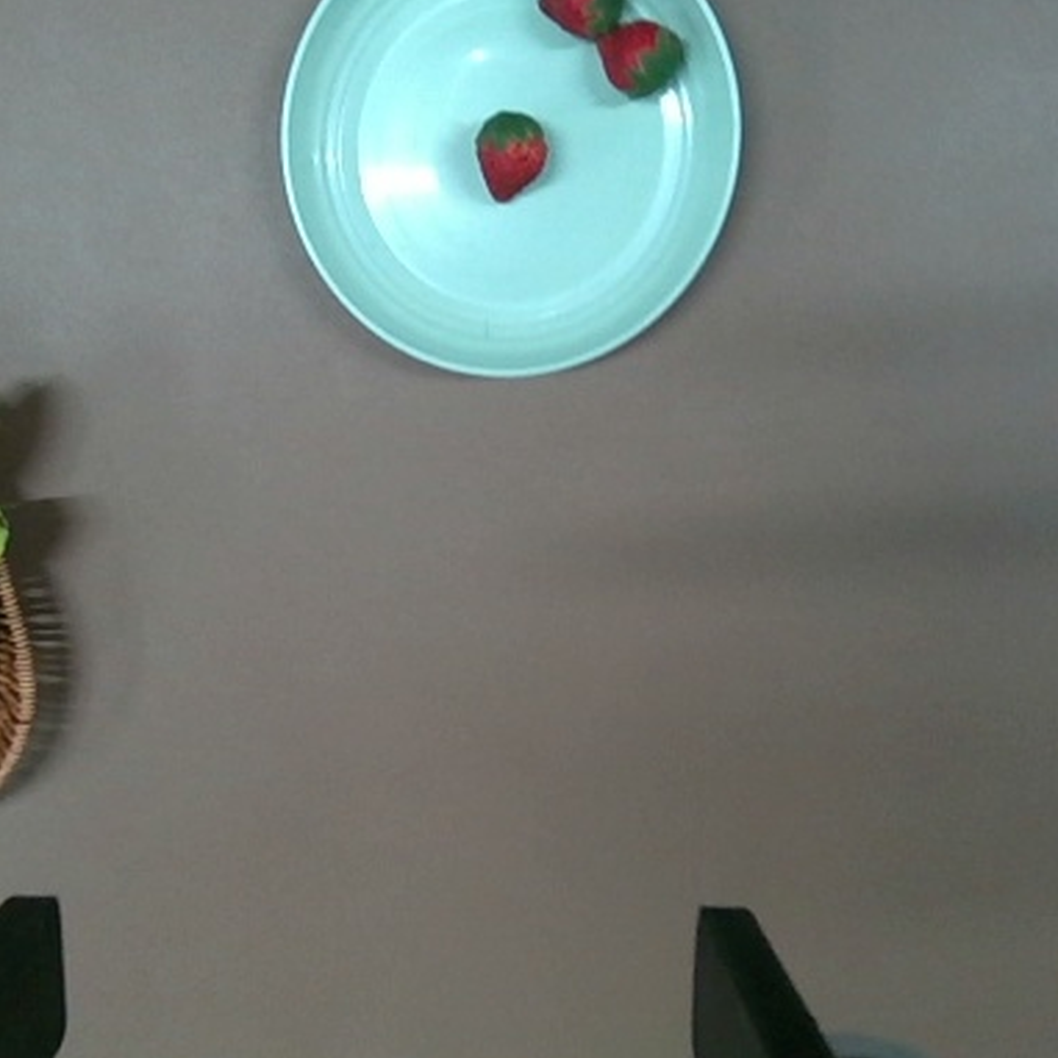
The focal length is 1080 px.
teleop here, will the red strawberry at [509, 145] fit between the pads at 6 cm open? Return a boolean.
True
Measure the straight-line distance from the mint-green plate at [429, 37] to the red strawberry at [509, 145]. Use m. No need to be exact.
About 0.07 m.
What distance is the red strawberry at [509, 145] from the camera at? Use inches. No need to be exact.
About 18 in.
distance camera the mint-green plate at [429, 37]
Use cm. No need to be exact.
Roughly 47 cm.
